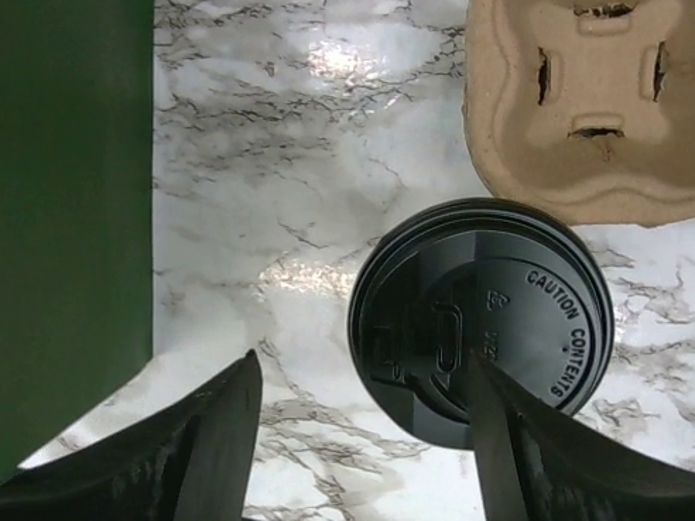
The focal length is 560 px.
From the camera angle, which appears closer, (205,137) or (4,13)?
(4,13)

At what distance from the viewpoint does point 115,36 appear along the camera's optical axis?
0.26 meters

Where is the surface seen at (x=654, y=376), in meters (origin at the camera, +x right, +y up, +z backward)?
(0.166, -0.062, -0.285)

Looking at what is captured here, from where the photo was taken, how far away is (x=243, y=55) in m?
0.29

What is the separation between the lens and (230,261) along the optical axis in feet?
1.03

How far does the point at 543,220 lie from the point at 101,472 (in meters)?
0.14

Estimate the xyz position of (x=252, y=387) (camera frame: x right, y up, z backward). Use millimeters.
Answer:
(-23, -32, -138)

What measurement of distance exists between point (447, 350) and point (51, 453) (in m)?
0.32

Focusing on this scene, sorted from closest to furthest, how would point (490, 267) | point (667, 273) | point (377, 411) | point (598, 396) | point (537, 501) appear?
point (537, 501) → point (490, 267) → point (667, 273) → point (598, 396) → point (377, 411)

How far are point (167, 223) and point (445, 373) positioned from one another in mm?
198

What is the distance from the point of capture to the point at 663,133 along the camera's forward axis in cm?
21.7

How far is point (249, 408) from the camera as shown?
13.3 centimetres

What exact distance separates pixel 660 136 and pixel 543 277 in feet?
0.32

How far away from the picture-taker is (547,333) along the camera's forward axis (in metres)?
0.17

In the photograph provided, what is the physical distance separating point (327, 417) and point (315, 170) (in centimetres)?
14.4

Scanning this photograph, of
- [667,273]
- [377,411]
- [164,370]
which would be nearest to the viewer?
[667,273]

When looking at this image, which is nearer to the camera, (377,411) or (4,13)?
(4,13)

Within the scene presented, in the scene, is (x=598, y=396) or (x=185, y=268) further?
(x=185, y=268)

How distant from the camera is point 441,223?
17.7 cm

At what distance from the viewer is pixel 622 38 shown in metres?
0.21

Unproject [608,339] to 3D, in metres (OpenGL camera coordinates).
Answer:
(0.085, -0.026, -0.174)

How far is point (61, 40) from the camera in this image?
21.5 centimetres

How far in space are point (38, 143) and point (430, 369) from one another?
0.16 m
